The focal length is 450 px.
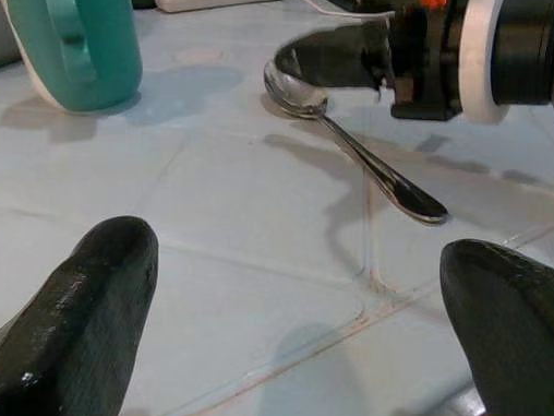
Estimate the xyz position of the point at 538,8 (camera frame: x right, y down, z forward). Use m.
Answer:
(0.096, -0.074, 0.165)

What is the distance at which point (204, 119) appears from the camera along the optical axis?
29.9cm

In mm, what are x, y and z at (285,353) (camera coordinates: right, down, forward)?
(3, 47, 143)

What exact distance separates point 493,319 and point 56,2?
0.888ft

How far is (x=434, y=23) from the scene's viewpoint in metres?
0.185

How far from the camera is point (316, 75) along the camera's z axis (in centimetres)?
23.9

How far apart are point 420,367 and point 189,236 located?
108mm

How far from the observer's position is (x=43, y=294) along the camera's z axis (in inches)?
2.58

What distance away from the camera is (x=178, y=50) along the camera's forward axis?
0.447m

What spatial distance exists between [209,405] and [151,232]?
61 millimetres

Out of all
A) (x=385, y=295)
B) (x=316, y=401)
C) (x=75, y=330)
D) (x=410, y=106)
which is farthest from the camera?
(x=410, y=106)

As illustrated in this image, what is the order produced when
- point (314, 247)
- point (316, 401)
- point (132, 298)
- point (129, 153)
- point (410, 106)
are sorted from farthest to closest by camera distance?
point (129, 153) → point (410, 106) → point (314, 247) → point (316, 401) → point (132, 298)

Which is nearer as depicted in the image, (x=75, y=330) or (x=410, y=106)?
(x=75, y=330)

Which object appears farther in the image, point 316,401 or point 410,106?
point 410,106

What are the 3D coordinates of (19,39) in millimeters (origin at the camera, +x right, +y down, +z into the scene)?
(-166, -108, 281)

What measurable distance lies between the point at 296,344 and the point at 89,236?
8.5 cm

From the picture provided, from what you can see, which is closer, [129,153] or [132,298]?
[132,298]

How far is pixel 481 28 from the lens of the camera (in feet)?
0.555

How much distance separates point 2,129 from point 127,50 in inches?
3.97

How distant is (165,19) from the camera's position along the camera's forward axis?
582 millimetres

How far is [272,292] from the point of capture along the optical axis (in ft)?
0.544

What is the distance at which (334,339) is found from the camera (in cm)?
14.8

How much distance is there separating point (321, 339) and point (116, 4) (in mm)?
249
